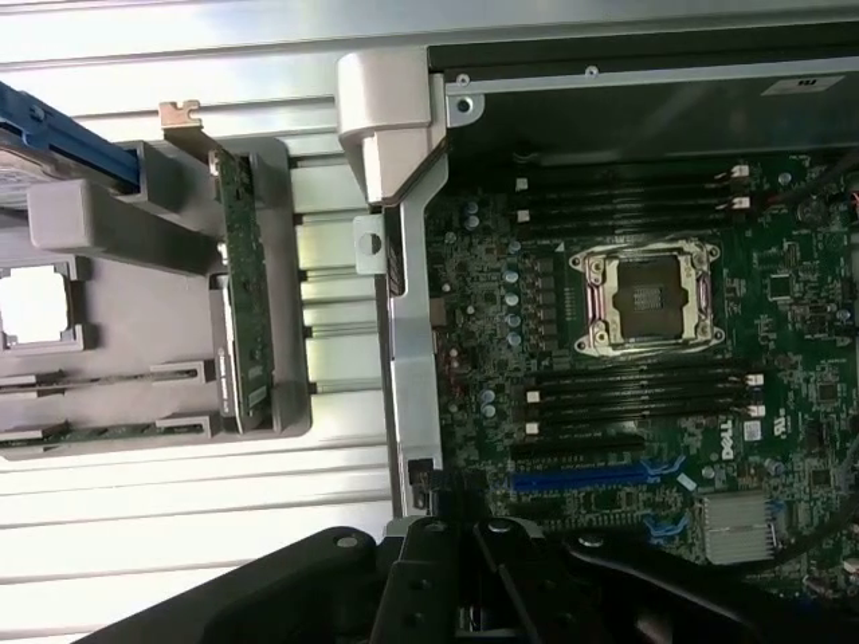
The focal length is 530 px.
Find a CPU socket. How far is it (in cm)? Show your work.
Pixel: (648, 298)
Endpoints: (586, 302), (710, 294)
Span in the image = √((710 − 586)² + (302 − 294)²) = 124 px
Physical span ≈ 8.3 cm
Depth = focal length × physical span / span in the image = 530 × 8.3 / 124 = 35.5 cm
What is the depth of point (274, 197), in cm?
36.3
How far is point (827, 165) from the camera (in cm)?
35.5
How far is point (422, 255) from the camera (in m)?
0.22
